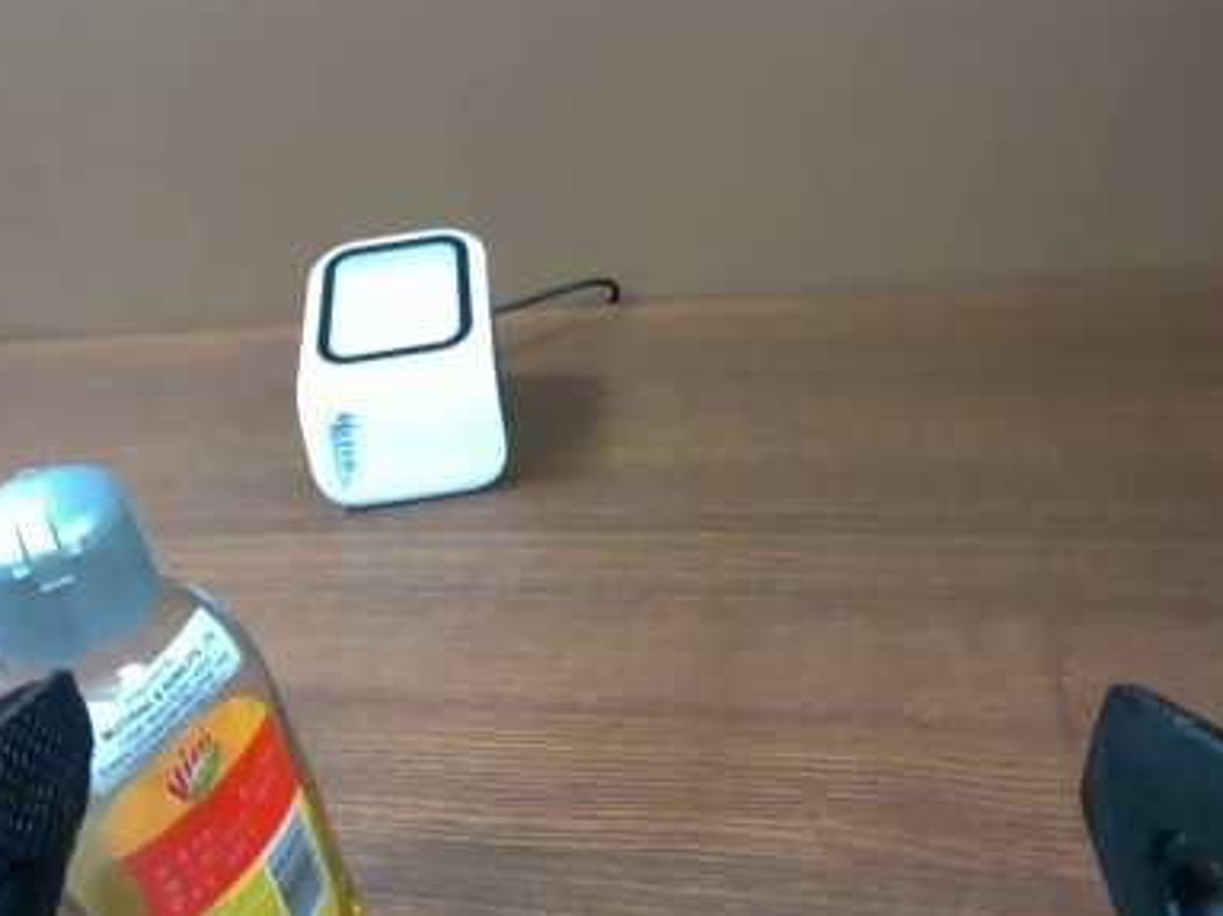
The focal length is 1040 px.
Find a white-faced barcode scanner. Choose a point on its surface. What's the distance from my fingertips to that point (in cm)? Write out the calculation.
Where the fingertips would meet: pixel (584, 735), depth ~ 9.5 cm
White-faced barcode scanner: pixel (400, 406), depth ~ 45.3 cm
Ahead = object depth - fingertip depth = 45.3 - 9.5 = 35.8 cm
Right of the fingertips ~ -8.1 cm
Down from the fingertips ~ -1.2 cm
Straight-line distance = sqrt(ahead**2 + right**2 + down**2) = sqrt(35.8**2 + (-8.1)**2 + (-1.2)**2) = 36.7 cm
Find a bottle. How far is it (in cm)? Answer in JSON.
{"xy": [202, 834], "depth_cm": 19.9}
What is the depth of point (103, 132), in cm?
64.1
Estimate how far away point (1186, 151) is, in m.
0.541
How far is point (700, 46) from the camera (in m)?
0.557
